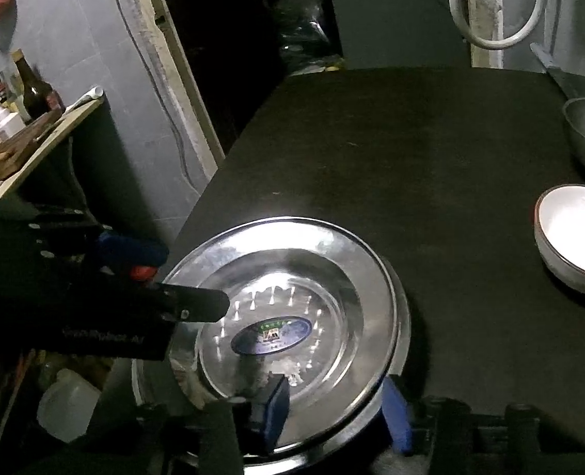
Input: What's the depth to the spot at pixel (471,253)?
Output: 244 mm
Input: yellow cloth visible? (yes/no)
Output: No
